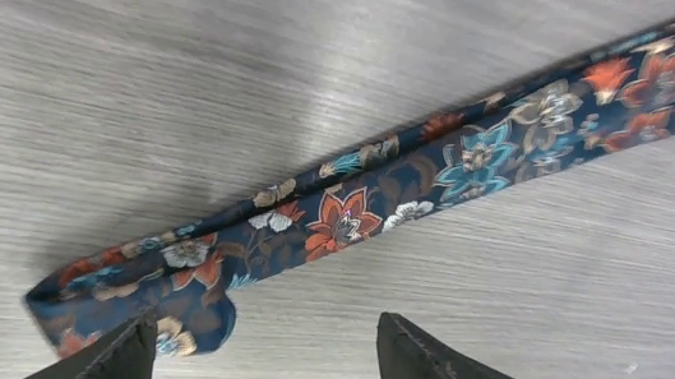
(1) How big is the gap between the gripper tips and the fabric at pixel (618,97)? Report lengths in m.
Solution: approx. 0.194 meters
